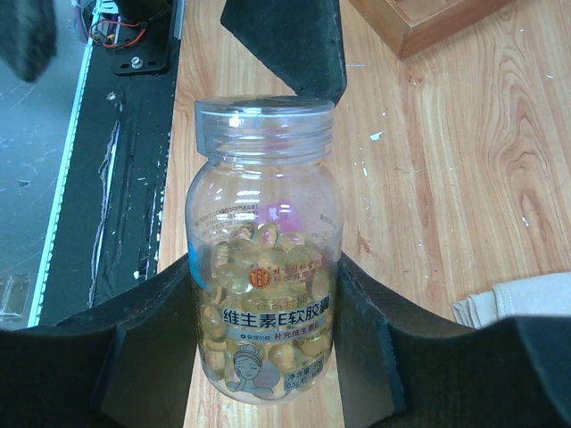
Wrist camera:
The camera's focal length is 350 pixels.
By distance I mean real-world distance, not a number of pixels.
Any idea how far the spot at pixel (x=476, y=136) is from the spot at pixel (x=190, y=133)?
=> ~30.3 cm
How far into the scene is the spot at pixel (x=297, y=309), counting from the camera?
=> ~10.2 cm
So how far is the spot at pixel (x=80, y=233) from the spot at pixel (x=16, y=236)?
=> ~7.5 cm
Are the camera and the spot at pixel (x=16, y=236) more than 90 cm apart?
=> no
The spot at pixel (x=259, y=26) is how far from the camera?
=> ~14.5 cm
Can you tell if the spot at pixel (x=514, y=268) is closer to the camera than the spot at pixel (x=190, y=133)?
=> yes
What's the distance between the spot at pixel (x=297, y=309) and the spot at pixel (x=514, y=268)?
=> ~28.7 cm
